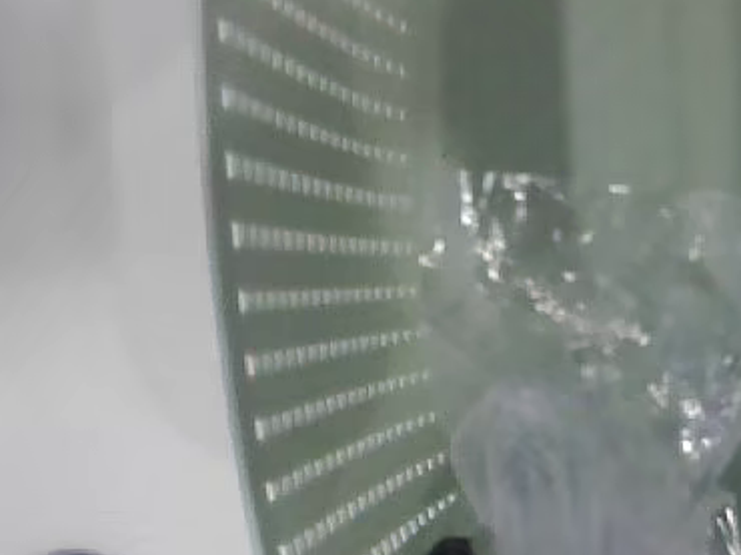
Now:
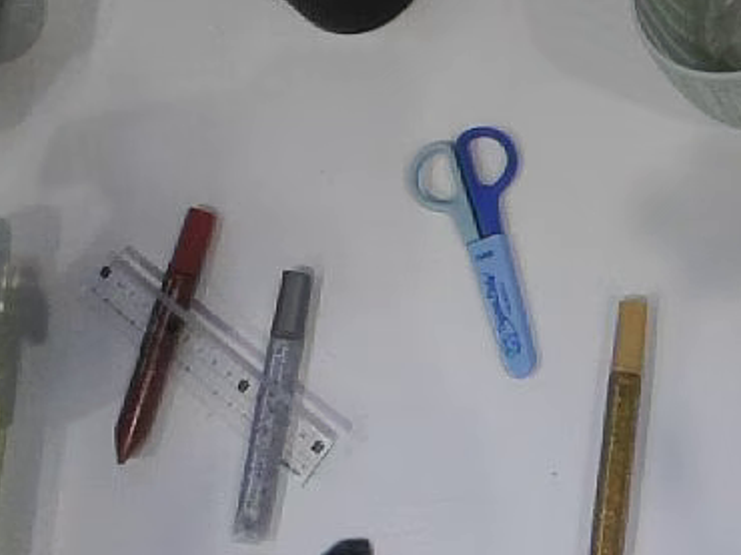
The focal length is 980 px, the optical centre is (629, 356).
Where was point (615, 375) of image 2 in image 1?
out of view
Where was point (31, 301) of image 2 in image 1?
out of view
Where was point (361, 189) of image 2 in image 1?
out of view
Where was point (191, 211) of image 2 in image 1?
out of view
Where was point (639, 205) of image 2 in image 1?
out of view
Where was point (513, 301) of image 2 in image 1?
out of view
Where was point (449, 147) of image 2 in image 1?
out of view
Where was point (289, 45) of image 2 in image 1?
out of view
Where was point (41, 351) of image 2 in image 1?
out of view
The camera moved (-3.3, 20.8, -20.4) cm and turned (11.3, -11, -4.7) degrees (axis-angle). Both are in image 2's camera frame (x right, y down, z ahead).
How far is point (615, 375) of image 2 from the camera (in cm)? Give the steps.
Same point in image 1: out of view, so can't triangulate
Depth by eye ≈ 43.6 cm
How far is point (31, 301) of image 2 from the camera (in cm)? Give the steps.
Same point in image 1: out of view, so can't triangulate
Depth by eye ≈ 52.4 cm
